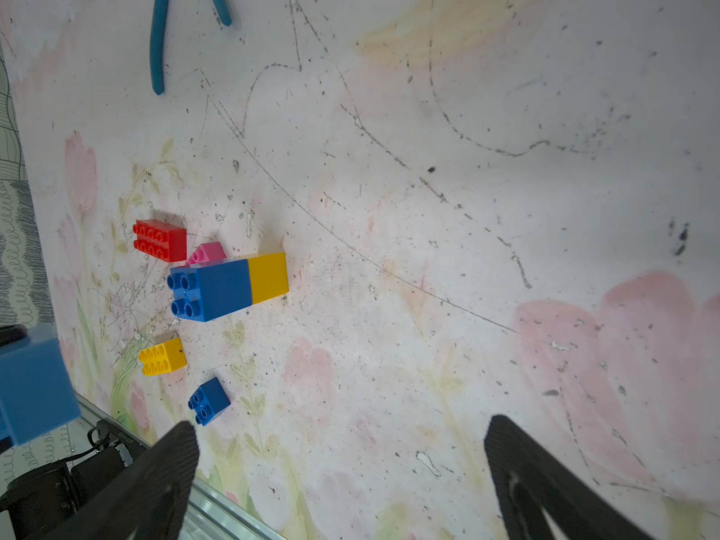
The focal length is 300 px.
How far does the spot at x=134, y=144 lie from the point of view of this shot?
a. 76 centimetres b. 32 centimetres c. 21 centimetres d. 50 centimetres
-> b.
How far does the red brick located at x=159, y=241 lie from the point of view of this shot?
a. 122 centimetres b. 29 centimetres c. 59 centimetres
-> b.
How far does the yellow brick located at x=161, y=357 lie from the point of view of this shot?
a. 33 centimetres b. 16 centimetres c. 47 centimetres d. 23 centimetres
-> a.
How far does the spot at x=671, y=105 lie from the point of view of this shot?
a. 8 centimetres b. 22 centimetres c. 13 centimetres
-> c.
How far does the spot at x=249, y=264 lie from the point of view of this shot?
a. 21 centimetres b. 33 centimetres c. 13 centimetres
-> a.
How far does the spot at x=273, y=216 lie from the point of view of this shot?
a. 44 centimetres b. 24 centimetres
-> b.
